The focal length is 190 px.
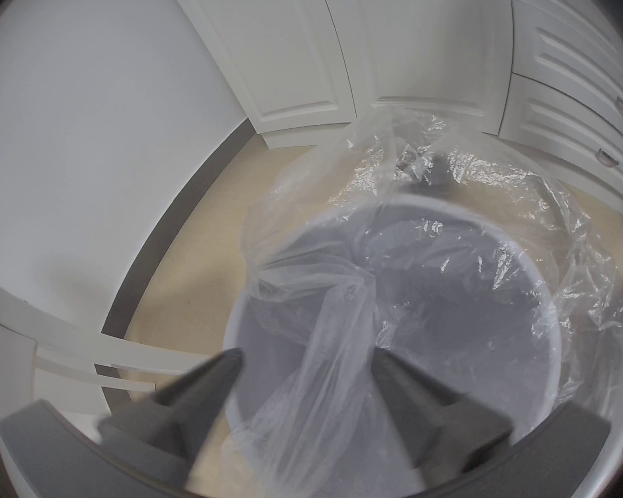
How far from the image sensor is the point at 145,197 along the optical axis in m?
0.520

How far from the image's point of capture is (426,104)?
0.375 meters

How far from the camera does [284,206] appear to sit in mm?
524

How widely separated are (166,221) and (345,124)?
0.723 m

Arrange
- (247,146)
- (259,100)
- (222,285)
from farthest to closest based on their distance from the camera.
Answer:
(247,146)
(259,100)
(222,285)

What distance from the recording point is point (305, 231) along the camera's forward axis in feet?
0.554

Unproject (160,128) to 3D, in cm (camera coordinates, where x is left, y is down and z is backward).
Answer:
(53.6, -43.6, -49.5)

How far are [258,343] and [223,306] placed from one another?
1.099ft

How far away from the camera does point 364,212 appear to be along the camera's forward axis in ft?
0.522

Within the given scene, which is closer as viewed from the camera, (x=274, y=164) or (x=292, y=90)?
(x=292, y=90)

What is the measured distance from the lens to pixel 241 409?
0.097 m

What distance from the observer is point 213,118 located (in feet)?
2.218

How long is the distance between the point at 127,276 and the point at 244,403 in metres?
0.720

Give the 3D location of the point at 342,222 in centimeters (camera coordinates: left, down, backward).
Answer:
(-2.7, -2.3, -16.7)

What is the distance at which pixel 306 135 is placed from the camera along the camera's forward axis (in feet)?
2.068

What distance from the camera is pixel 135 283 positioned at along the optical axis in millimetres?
524

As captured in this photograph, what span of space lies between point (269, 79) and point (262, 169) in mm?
316

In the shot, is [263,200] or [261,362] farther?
[263,200]

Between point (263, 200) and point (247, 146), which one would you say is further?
point (247, 146)

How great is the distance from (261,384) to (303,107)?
68.1cm

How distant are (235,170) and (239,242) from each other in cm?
41.9

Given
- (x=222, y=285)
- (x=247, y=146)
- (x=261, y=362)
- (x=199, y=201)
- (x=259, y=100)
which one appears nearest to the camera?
(x=261, y=362)

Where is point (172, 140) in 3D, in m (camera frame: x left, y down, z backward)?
(0.515, -0.410, -0.552)
